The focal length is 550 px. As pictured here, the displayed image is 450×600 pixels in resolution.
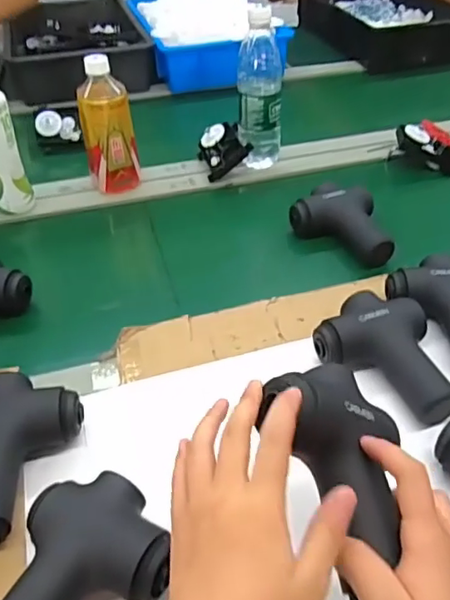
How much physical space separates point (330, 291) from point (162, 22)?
74.1 centimetres

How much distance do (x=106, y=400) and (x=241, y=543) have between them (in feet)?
0.929

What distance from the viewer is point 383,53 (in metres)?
1.137

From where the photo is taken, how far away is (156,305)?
3.124ft

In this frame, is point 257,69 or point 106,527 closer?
point 106,527

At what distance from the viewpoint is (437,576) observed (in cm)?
28.0

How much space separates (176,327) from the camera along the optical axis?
1.986ft

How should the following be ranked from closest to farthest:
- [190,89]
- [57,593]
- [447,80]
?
[57,593] → [190,89] → [447,80]

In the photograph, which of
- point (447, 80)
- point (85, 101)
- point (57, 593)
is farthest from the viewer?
point (447, 80)

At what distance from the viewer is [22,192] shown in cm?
76.5

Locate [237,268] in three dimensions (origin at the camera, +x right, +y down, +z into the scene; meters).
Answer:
(0.022, -0.056, 0.979)

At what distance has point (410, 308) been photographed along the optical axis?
0.546 m

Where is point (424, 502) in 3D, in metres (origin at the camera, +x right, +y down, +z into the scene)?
(0.109, 0.110, 0.301)

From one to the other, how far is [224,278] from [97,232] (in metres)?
0.235

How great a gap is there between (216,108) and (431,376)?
805mm

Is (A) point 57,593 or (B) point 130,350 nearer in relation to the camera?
(A) point 57,593

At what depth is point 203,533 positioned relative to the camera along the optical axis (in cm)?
28.3

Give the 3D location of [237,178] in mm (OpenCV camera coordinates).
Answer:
(19, -185, 833)

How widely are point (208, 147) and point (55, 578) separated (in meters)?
0.638

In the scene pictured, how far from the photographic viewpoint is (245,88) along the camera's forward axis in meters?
0.799

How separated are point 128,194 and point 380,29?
68.9 centimetres

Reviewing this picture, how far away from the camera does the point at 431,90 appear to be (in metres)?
1.331

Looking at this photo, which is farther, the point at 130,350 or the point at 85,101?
the point at 85,101
